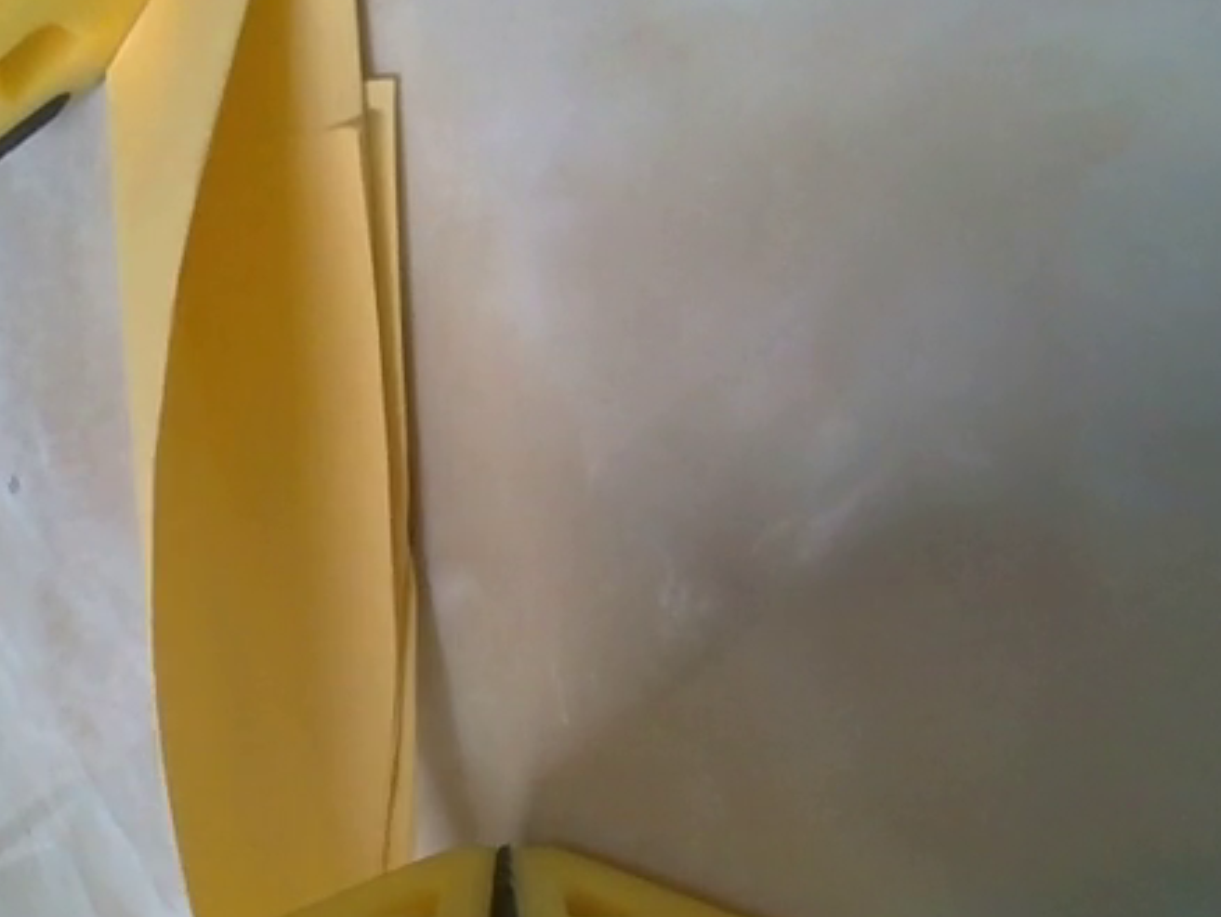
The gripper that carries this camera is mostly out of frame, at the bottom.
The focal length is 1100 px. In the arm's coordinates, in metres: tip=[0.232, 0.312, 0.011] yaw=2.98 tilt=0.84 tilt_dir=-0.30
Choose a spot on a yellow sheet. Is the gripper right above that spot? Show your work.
Yellow sheet: at (263, 285)
Spot straight below the gripper: (531, 886)
Offset right in the image ≈ -0.027 m
Offset up in the image ≈ 0.049 m
Image right, in the arm's axes = (cos(yaw), sin(yaw)) = (cos(2.98), sin(2.98)) = (-0.987, 0.161)
Image up, in the arm's axes = (-sin(yaw), cos(yaw)) = (-0.161, -0.987)
Move = offset right · image right + offset up · image up = -0.027 · (-0.987, 0.161) + 0.049 · (-0.161, -0.987) = (0.019, -0.053) m
Goal = tip + move = (0.232, 0.312) + (0.019, -0.053) = (0.251, 0.259) m
Distance to move = √(0.019² + (-0.053)²) = 0.056 m
Lined up (within 0.02 m)? 0.056 ≥ 0.02, so no
